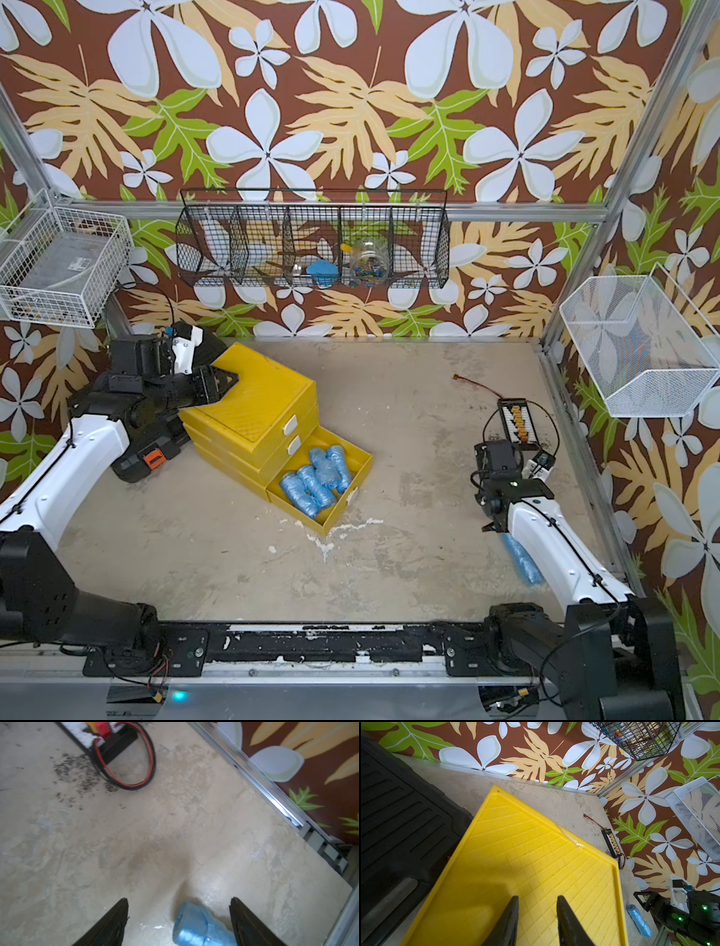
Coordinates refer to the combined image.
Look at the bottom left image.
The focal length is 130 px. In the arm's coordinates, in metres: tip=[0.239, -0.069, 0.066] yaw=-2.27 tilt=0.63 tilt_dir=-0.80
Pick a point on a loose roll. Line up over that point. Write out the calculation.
Loose roll: at (196, 927)
Spot straight below the gripper: (175, 886)
Offset right in the image ≈ 0.018 m
Offset up in the image ≈ -0.029 m
Image right, in the arm's axes = (cos(yaw), sin(yaw)) = (cos(-2.27), sin(-2.27)) = (-0.644, -0.765)
Image up, in the arm's axes = (-sin(yaw), cos(yaw)) = (0.765, -0.644)
Move = offset right × image right + offset up × image up = 0.018 × (-0.644, -0.765) + (-0.029) × (0.765, -0.644) = (-0.034, 0.005) m
Target = tip + move = (0.239, -0.069) + (-0.034, 0.005) = (0.205, -0.064) m
Distance to move = √((-0.034)² + 0.005²) = 0.034 m
Lined up to begin with (within 0.02 m)? 0.034 ≥ 0.02, so no
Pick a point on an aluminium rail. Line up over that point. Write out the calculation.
Aluminium rail: at (272, 785)
Spot straight below the gripper: (175, 886)
Offset right in the image ≈ 0.163 m
Offset up in the image ≈ 0.145 m
Image right, in the arm's axes = (cos(yaw), sin(yaw)) = (cos(-2.27), sin(-2.27)) = (-0.644, -0.765)
Image up, in the arm's axes = (-sin(yaw), cos(yaw)) = (0.765, -0.644)
Move = offset right × image right + offset up × image up = 0.163 × (-0.644, -0.765) + 0.145 × (0.765, -0.644) = (0.006, -0.218) m
Target = tip + move = (0.239, -0.069) + (0.006, -0.218) = (0.245, -0.287) m
Distance to move = √(0.006² + (-0.218)²) = 0.218 m
Lined up to begin with (within 0.02 m)? 0.218 ≥ 0.02, so no
